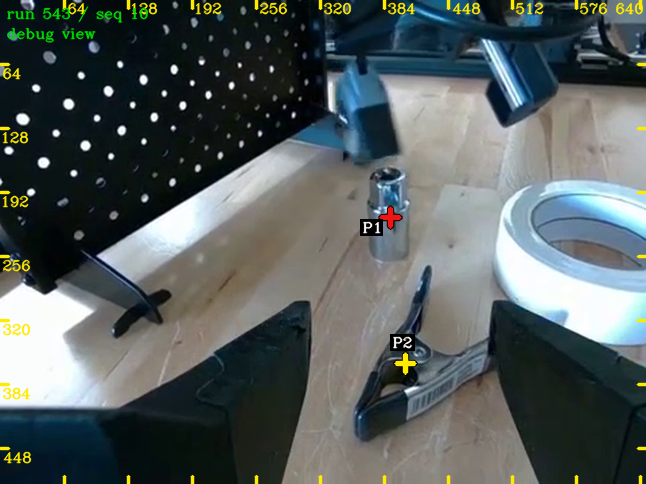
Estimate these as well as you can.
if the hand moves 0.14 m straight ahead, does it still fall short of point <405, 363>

Nope

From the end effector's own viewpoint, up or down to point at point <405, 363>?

Down

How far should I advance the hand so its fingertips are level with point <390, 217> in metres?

About 0.160 m

